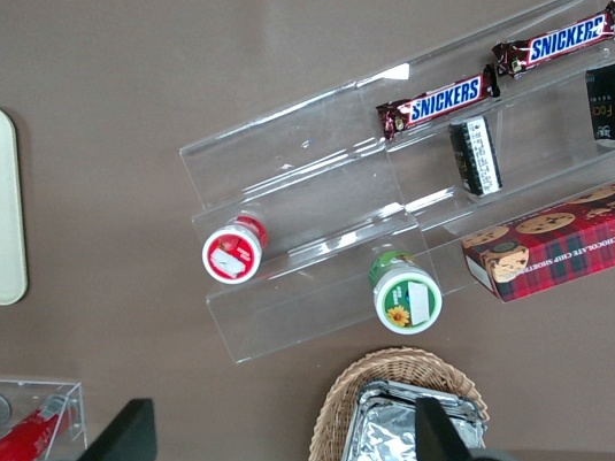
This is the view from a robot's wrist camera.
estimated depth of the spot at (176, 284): 23.9 in
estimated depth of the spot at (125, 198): 23.1 in
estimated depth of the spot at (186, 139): 22.4 in
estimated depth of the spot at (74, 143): 22.7 in
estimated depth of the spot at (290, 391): 24.9 in
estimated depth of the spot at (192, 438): 25.6 in
